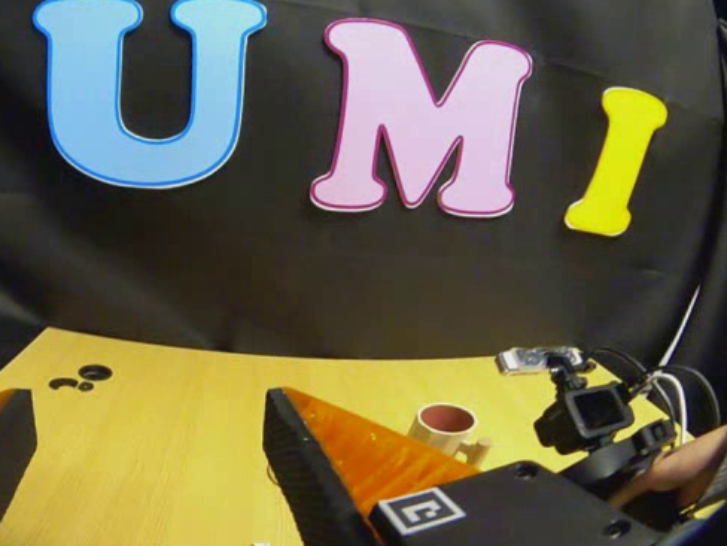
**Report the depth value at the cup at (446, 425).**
58 centimetres

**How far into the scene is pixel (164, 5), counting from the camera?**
50 centimetres

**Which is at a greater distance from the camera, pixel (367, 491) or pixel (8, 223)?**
Pixel (8, 223)

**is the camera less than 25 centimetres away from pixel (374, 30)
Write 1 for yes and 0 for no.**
0

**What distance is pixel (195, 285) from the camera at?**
73 centimetres

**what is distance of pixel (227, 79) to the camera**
58 centimetres

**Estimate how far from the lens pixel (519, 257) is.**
86 centimetres

